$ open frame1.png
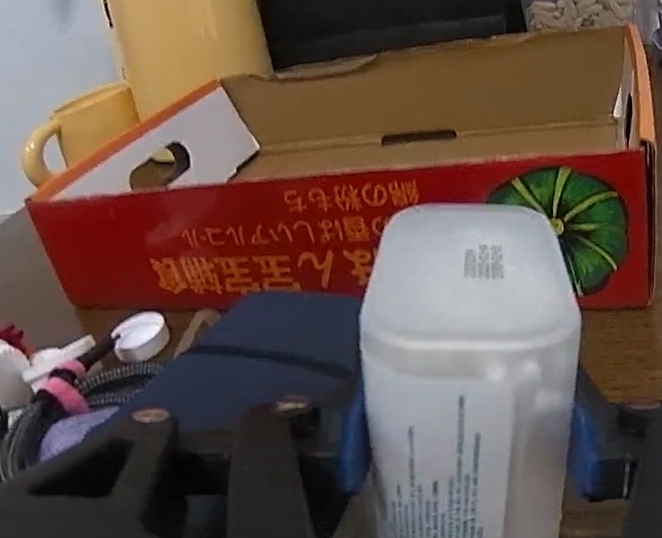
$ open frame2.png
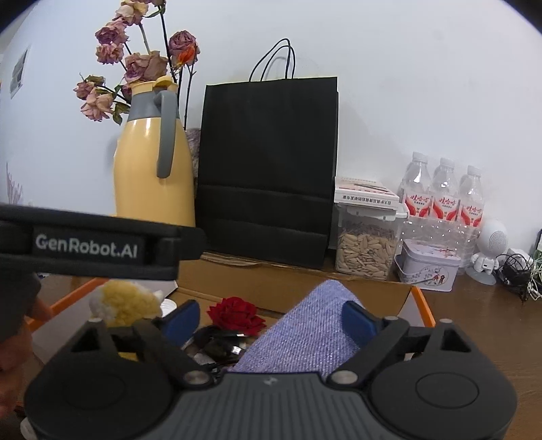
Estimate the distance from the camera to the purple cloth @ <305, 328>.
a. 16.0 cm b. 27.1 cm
a

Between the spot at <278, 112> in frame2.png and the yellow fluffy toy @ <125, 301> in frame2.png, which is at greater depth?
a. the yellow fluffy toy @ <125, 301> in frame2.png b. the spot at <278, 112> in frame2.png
b

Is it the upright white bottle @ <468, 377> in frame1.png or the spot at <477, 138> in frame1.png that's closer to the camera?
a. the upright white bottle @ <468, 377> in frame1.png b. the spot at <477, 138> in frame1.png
a

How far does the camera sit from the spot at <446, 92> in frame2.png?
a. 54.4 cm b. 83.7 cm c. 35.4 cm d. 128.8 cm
c

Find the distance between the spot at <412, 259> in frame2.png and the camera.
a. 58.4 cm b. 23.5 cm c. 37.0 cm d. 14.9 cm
c

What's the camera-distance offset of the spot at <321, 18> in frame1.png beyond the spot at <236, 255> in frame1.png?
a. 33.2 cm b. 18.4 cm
a

